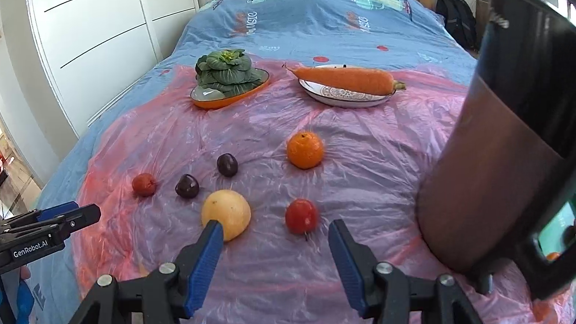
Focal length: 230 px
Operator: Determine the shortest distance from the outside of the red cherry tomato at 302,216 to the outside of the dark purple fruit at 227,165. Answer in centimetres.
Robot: 9.2
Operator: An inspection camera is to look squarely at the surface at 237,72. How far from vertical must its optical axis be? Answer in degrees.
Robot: 56
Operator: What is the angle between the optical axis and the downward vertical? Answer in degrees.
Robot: 46
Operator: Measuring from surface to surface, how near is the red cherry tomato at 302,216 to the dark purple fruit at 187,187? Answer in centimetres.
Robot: 11.4
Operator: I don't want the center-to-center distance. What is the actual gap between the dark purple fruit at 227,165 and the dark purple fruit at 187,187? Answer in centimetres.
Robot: 3.0
